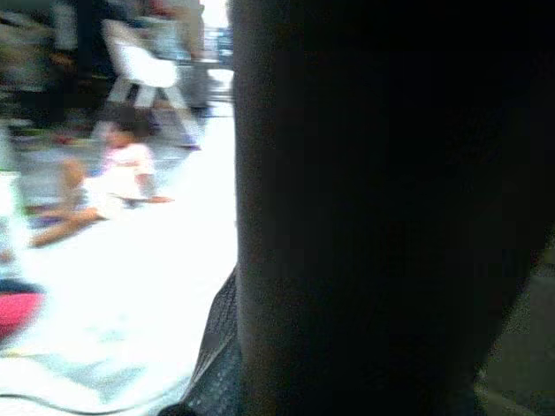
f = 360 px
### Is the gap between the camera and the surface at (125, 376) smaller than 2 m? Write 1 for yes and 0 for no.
1

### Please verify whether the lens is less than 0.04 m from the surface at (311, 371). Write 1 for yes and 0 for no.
0

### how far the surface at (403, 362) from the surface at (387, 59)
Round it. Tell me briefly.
~0.05 m

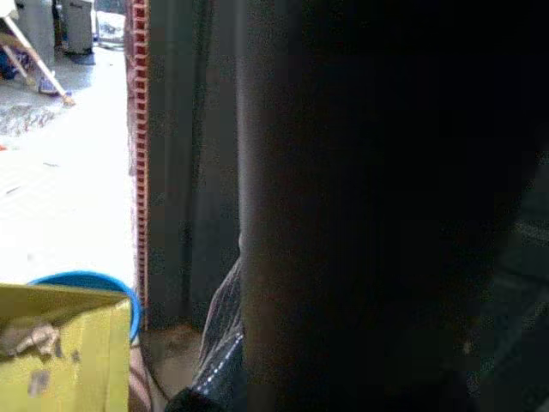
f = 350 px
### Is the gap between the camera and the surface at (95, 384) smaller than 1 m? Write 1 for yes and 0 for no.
1

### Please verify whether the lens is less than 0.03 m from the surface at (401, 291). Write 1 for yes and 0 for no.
0

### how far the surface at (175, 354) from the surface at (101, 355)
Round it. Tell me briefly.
~0.30 m

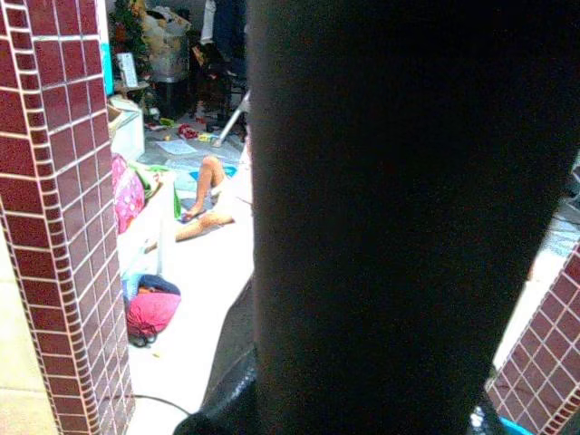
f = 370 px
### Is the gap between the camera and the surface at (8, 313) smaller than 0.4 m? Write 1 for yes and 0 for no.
0

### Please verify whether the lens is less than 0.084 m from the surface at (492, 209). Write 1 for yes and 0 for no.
1

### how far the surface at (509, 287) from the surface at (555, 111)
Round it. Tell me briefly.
~0.03 m

